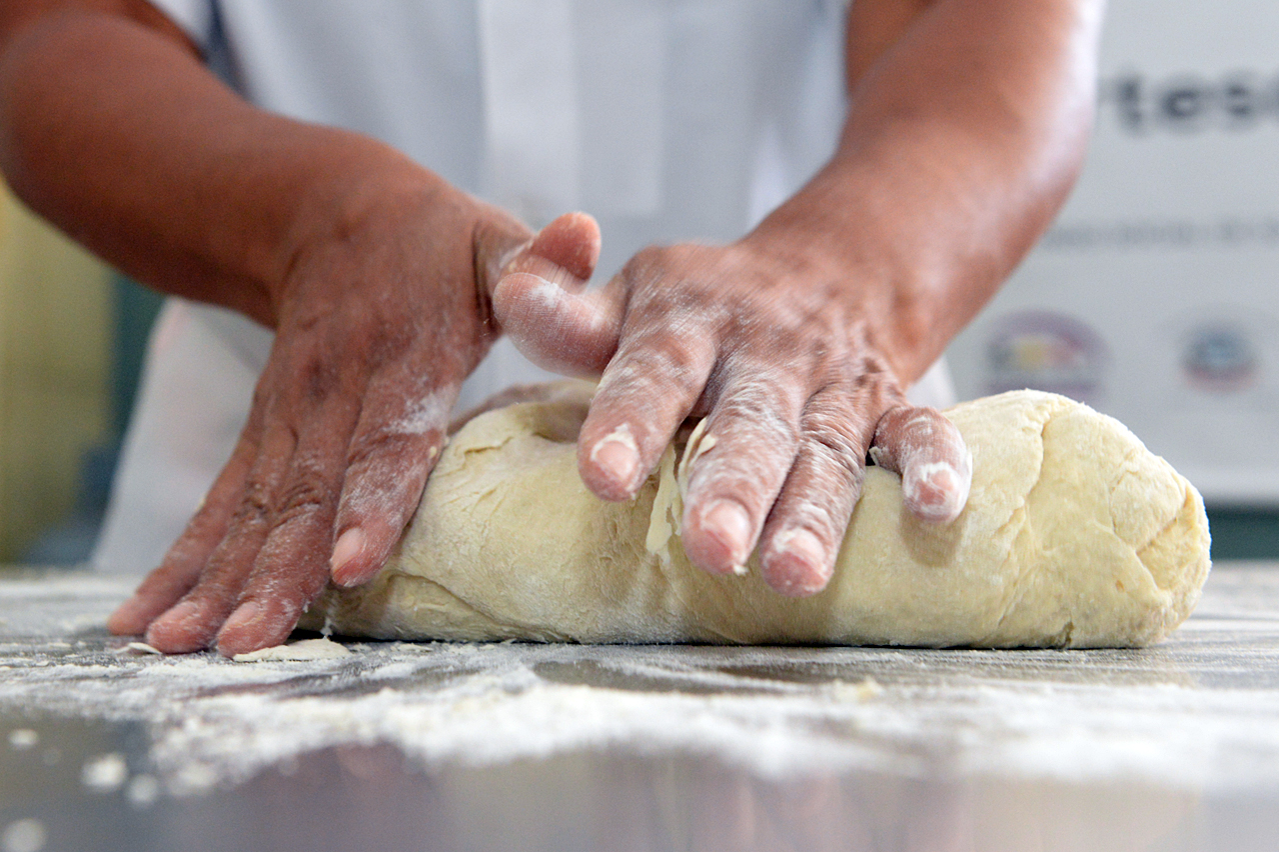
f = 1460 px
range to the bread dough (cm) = 54.8
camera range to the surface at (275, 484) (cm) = 60.4
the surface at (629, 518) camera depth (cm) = 58.1
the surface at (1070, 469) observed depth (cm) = 56.1
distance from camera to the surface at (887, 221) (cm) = 63.4
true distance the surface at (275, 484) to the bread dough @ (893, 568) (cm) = 25.4
